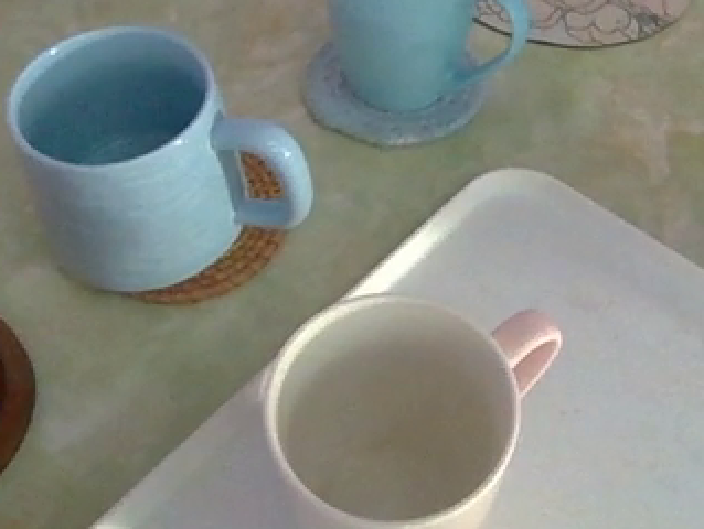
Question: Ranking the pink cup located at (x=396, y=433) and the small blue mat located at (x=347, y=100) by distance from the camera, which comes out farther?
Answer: The small blue mat

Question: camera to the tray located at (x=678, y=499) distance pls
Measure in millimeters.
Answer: 363 millimeters

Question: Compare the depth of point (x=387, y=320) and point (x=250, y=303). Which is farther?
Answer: Point (x=250, y=303)

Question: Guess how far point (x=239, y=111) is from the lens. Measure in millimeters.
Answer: 502 millimeters

